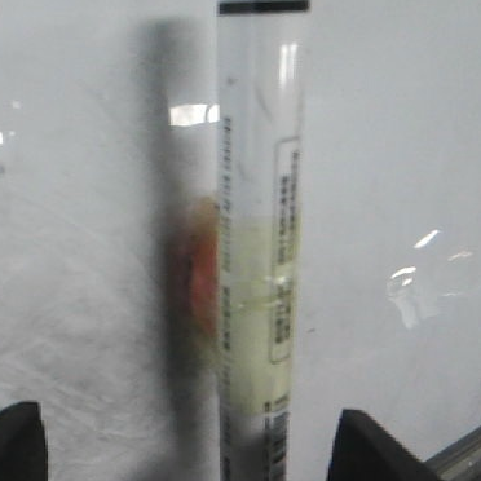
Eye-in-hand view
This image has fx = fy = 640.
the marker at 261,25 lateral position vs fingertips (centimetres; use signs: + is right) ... 1.2
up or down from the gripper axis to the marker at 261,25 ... up
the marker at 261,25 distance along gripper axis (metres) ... 0.013
